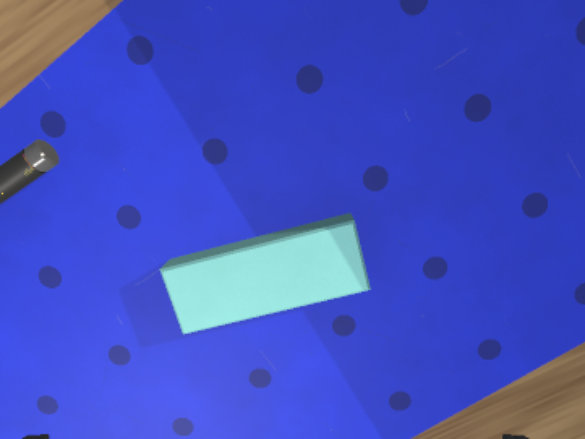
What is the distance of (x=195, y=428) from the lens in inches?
10.12

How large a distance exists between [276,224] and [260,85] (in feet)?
0.219

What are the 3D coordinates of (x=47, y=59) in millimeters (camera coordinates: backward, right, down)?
(-220, -115, -75)

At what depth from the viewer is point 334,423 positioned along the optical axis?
10.01 inches

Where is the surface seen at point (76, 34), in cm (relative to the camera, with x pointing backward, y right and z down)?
(-21.8, -10.0, -8.5)

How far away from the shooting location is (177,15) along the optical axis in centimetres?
21.4

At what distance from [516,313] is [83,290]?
230 mm

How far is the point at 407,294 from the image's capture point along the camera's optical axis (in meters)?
0.238

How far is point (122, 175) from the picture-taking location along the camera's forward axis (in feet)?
0.750

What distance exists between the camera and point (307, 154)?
225mm

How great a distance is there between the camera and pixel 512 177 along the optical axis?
0.225 m

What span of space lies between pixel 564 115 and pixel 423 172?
0.068 m

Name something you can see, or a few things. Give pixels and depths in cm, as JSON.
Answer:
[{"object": "block", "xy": [266, 274], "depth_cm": 21.6}]

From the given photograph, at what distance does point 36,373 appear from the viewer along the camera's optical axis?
0.827 ft
